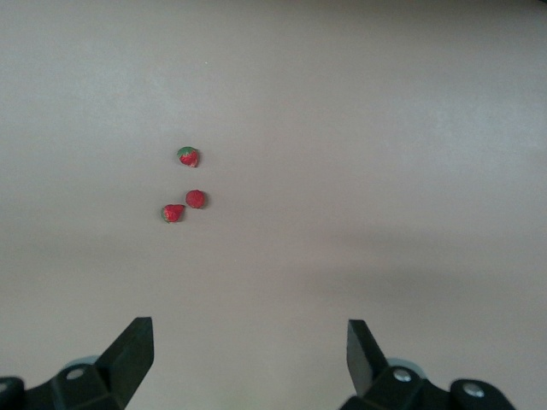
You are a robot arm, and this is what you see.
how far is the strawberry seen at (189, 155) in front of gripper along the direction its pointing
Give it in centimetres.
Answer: Approximately 39.9 cm.
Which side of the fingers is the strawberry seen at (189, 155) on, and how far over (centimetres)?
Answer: From here, 12.8 cm left.
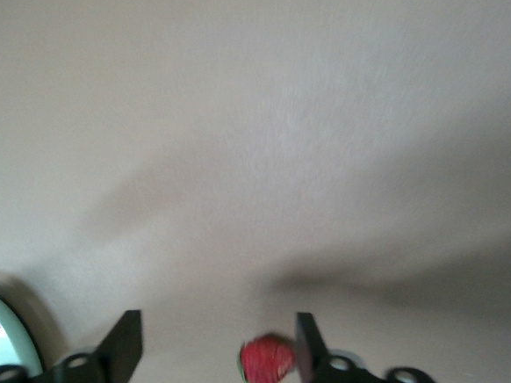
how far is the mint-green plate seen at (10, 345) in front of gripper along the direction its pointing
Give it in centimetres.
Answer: Approximately 18.5 cm.
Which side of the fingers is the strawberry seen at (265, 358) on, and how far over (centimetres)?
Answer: From here, 2.4 cm right.
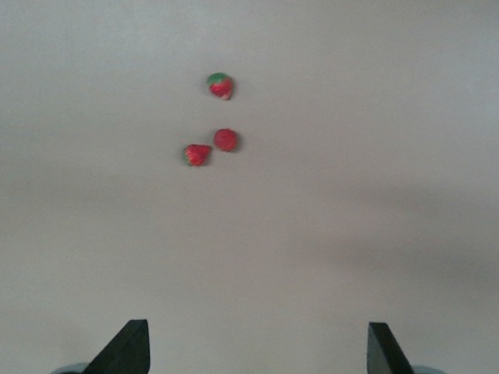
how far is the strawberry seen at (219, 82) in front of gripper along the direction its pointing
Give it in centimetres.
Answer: Approximately 34.5 cm.
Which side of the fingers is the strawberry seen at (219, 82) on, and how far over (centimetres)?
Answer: From here, 7.4 cm left.
